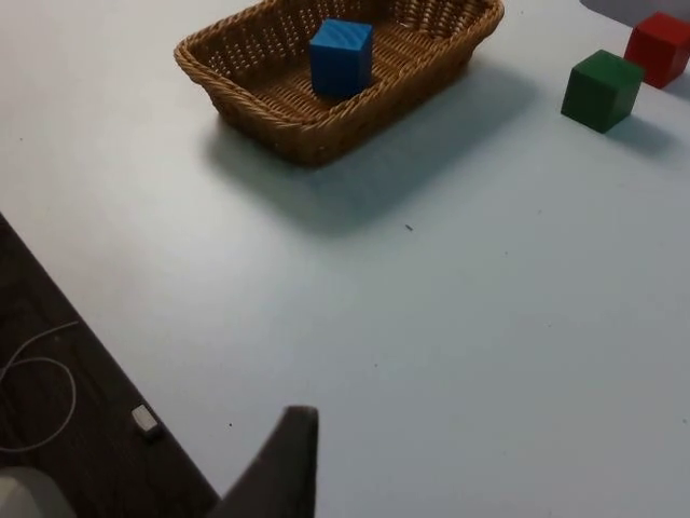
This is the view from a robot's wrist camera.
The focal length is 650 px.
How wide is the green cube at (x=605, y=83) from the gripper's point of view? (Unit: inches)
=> 2.7 in.
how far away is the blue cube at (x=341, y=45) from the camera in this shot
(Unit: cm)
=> 62.0 cm.
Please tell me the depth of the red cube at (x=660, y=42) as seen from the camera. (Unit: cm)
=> 65.7 cm.
